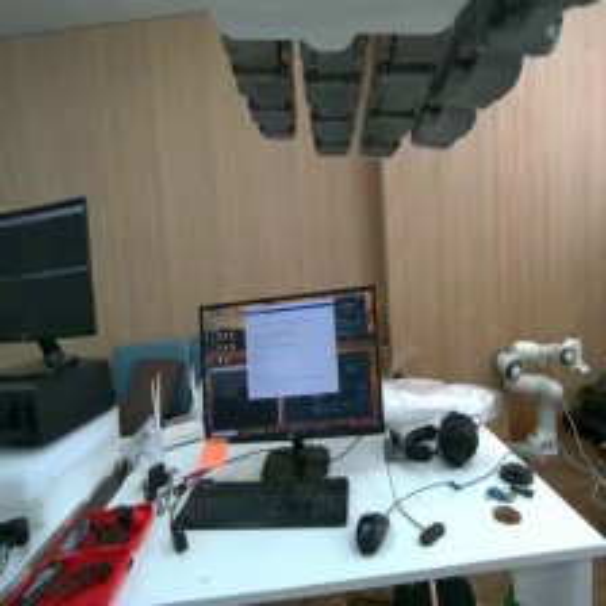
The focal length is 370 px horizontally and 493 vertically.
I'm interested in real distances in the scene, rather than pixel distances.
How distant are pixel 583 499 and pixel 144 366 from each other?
271.5cm

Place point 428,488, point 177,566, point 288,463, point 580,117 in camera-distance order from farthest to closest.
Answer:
point 580,117 → point 288,463 → point 428,488 → point 177,566

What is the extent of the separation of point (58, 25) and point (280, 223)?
1902 millimetres

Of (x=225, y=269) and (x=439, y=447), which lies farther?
(x=225, y=269)

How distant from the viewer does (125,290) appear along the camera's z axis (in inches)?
108.69

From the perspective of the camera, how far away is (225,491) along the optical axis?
1007 mm

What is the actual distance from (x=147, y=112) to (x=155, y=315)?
112.7 centimetres

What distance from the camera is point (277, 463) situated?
110.5 centimetres

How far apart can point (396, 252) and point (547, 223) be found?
113.0cm

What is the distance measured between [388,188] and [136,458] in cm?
199.8

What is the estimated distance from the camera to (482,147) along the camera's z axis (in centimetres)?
254.8

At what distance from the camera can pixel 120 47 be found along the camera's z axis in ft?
8.785

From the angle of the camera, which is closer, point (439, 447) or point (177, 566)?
point (177, 566)

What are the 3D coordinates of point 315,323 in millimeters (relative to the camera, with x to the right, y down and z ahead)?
(24, 47, 1075)

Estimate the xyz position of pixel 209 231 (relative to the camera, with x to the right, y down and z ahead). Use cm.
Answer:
(-72.1, -39.3, 274.8)

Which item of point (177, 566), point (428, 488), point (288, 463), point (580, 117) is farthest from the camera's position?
point (580, 117)

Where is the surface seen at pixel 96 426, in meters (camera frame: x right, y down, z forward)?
(-0.691, 0.307, 1.206)

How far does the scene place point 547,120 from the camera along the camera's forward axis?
102.49 inches

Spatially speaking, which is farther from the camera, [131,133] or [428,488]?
[131,133]

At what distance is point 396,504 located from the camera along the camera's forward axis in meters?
0.899

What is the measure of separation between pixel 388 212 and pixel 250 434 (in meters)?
1.769

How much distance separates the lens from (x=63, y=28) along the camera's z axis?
2.663 meters

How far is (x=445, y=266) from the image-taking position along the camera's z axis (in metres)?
2.560
